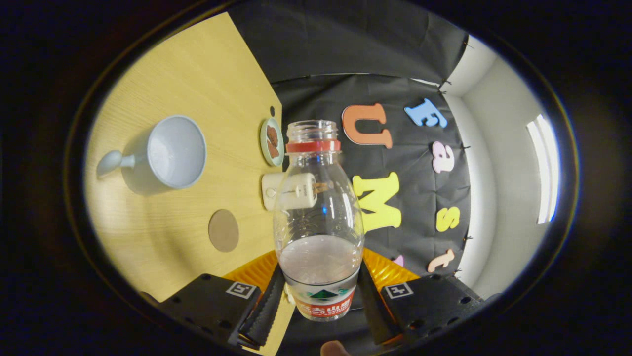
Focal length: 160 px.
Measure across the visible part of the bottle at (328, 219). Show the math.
True span ≈ 5.6 cm
Edge pixels: (273, 224), (361, 217)
Span in pixels = sqrt((361 - 273)^2 + (224 - 217)^2) = 88 px
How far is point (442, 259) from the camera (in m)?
0.824
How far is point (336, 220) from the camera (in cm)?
9.1
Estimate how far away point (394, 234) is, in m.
0.830
